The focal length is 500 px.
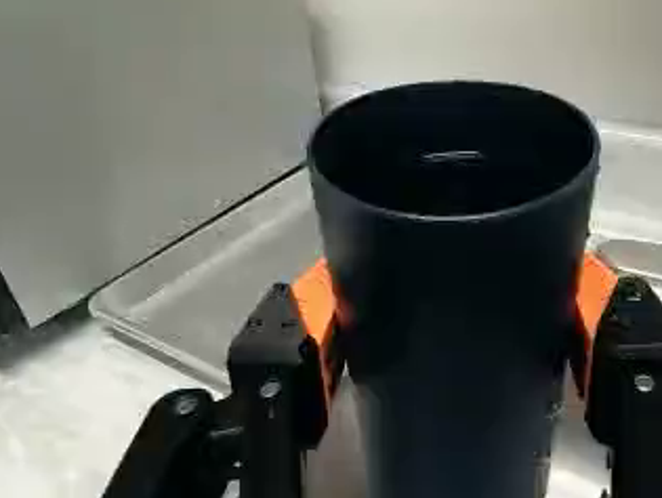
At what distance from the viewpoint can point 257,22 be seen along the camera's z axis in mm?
507

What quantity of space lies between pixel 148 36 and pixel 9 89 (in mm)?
106

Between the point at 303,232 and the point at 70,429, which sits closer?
the point at 70,429

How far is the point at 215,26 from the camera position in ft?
1.550

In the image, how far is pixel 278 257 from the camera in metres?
0.540

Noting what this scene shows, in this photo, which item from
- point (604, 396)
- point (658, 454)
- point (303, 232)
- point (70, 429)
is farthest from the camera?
point (303, 232)

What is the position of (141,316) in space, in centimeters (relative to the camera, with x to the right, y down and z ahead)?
(-15.1, 5.2, 47.9)

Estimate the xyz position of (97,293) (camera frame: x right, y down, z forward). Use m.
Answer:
(-0.183, 0.032, 0.474)

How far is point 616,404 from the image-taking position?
4.58 inches

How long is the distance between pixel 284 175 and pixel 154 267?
0.176 meters

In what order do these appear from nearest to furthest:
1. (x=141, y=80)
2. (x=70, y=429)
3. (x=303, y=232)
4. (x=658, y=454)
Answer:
(x=658, y=454)
(x=70, y=429)
(x=141, y=80)
(x=303, y=232)

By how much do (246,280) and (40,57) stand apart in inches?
9.38

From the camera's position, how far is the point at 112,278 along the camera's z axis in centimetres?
47.8

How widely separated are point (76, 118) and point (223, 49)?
14.5cm

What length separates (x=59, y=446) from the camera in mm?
386

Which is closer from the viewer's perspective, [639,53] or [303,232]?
[639,53]

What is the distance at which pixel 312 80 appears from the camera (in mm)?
587

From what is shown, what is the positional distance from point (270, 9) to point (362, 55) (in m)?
0.136

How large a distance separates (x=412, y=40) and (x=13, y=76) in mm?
368

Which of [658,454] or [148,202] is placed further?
[148,202]

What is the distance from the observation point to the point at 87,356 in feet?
1.492

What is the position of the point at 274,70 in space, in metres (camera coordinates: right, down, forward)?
(-0.061, -0.191, 0.546)

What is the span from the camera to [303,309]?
14.5 centimetres
